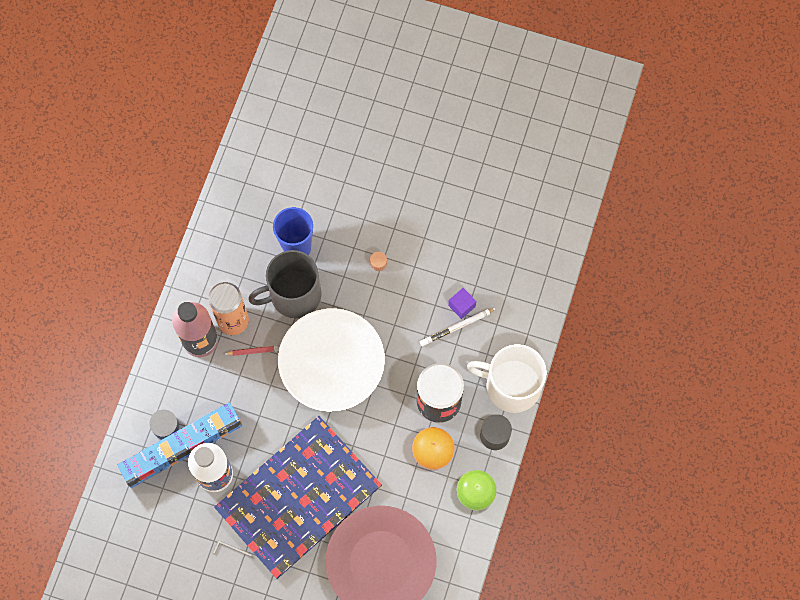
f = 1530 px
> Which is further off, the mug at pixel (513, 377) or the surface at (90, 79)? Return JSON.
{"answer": "surface at (90, 79)"}
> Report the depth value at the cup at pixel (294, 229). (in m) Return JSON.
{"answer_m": 2.60}
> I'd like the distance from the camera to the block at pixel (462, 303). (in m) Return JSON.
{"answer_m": 2.56}
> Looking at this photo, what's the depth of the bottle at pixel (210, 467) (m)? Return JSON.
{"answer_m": 2.38}
